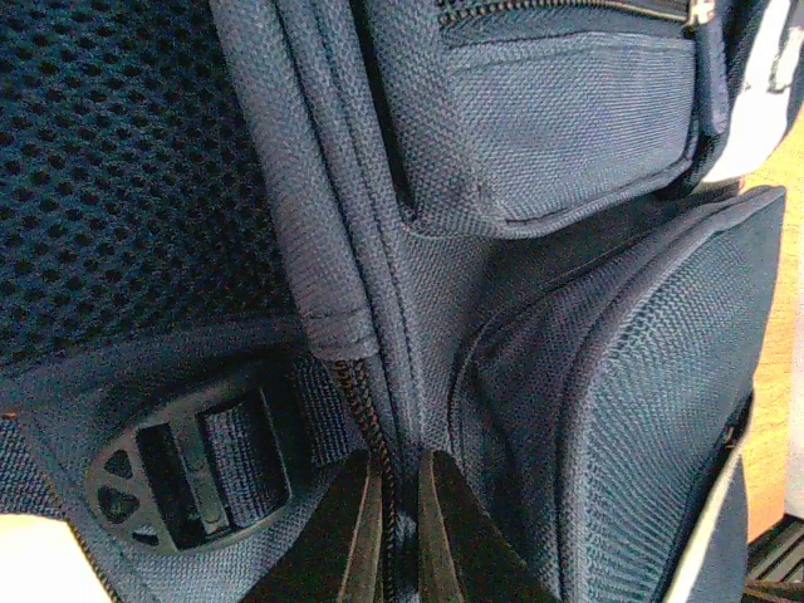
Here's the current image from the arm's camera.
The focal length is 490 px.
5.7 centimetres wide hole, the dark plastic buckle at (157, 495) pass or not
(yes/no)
Yes.
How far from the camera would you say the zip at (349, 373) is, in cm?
I'd estimate 9.0 centimetres.
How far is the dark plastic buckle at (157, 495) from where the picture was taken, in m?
About 0.102 metres from the camera.
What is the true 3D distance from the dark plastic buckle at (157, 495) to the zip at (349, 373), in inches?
About 2.0 inches apart.
